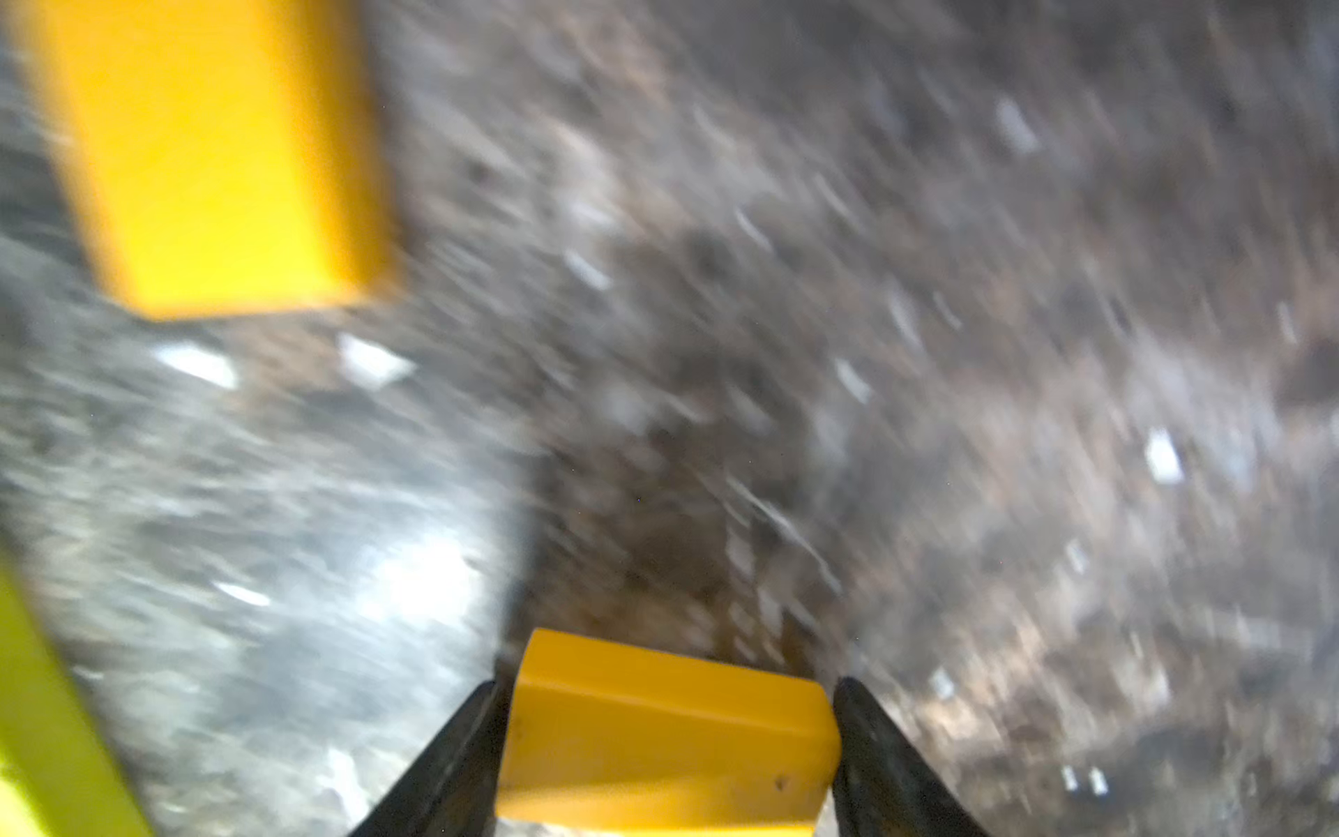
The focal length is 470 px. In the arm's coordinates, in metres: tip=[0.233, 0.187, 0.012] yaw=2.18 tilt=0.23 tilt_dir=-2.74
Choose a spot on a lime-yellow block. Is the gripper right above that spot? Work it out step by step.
Lime-yellow block: pixel (648, 739)
Going straight down, the gripper lands at: (665, 692)
Error right in the image ≈ -0.004 m
Error up in the image ≈ 0.004 m
Image right, in the arm's axes = (cos(yaw), sin(yaw)) = (cos(2.18), sin(2.18)) = (-0.572, 0.820)
Image up, in the arm's axes = (-sin(yaw), cos(yaw)) = (-0.820, -0.572)
Move = error right · image right + error up · image up = -0.004 · (-0.572, 0.820) + 0.004 · (-0.820, -0.572) = (-0.001, -0.006) m
New position = tip + move = (0.233, 0.187) + (-0.001, -0.006) = (0.232, 0.181) m
Distance to move = √((-0.001)² + (-0.006)²) = 0.006 m
Lined up (within 0.02 m)? 0.006 < 0.02, so yes
